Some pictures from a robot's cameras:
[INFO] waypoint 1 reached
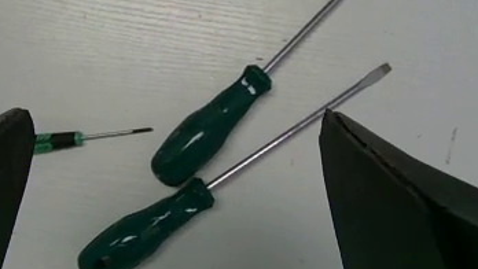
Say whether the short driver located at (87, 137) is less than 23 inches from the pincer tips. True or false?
True.
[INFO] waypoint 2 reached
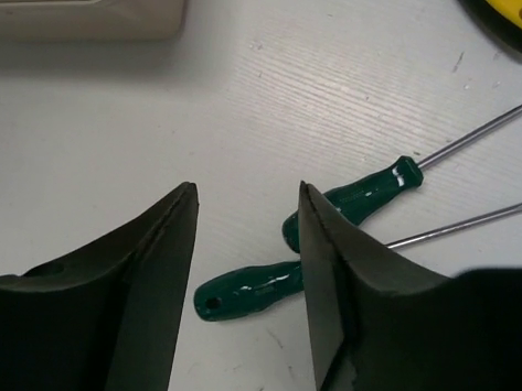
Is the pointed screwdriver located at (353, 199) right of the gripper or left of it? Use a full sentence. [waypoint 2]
Relative to the end effector, the pointed screwdriver located at (353, 199) falls on the right.
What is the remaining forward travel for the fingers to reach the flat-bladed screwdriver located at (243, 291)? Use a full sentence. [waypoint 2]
For the fingertips to be even with the flat-bladed screwdriver located at (243, 291), the arm must advance 0.9 inches.
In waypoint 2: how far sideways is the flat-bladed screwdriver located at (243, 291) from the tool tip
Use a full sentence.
The TCP must translate sideways to align with the flat-bladed screwdriver located at (243, 291), by 0.3 inches to the left.
